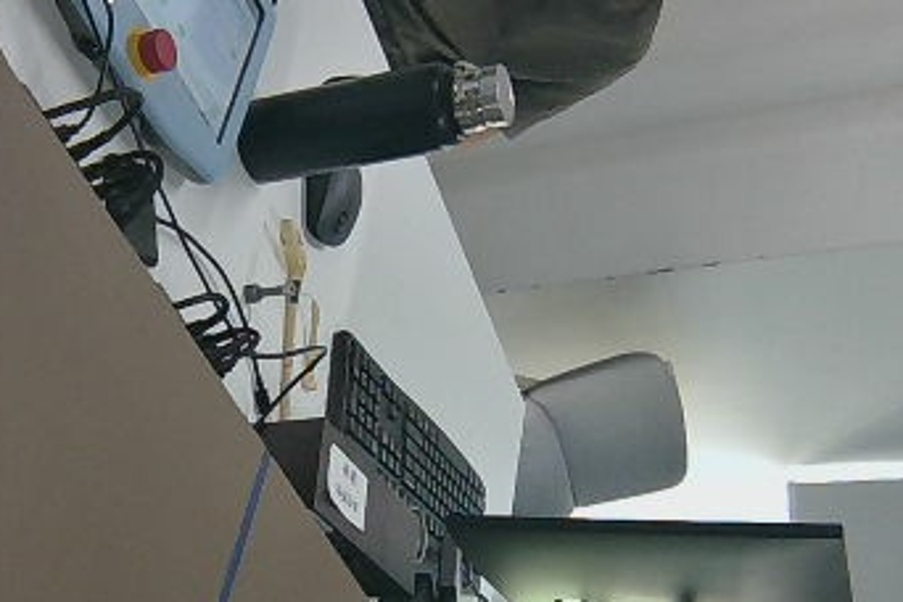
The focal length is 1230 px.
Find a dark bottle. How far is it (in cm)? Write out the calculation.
Pixel: (410, 112)
Endpoints: (366, 77), (382, 160)
Size in the image = sqrt((382 - 366)^2 + (160 - 77)^2) = 85 px
True size ≈ 6.7 cm
Distance = focal length * true size / size in the image = 1230 * 6.7 / 85 = 97.0 cm
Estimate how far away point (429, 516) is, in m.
1.33
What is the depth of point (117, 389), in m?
0.66
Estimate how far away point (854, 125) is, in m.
2.34
